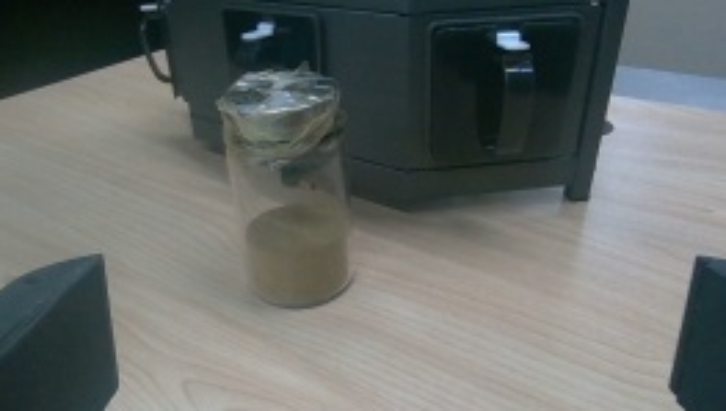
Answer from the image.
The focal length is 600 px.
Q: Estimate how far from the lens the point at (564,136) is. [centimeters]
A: 42.2 cm
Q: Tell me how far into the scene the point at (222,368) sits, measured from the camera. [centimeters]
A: 31.5 cm
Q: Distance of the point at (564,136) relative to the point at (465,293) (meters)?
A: 0.140 m
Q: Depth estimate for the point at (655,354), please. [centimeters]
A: 31.1 cm
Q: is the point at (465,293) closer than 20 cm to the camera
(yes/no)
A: No
